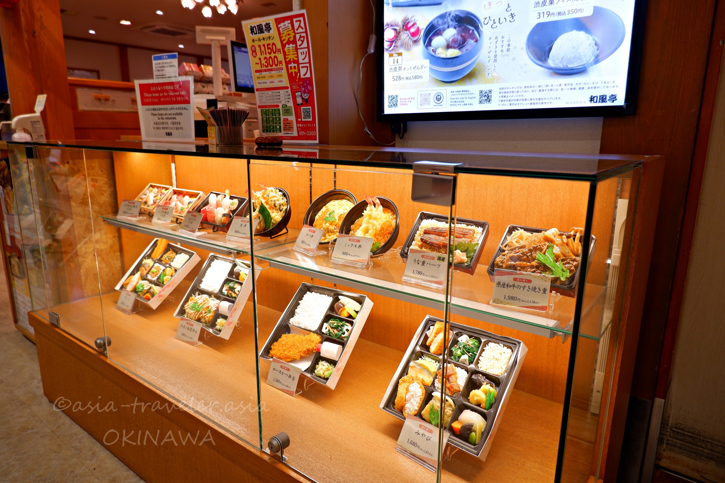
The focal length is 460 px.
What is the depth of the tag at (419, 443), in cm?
92.9
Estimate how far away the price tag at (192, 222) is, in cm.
154.1
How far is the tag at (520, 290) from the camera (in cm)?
88.9
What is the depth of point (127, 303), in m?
1.67
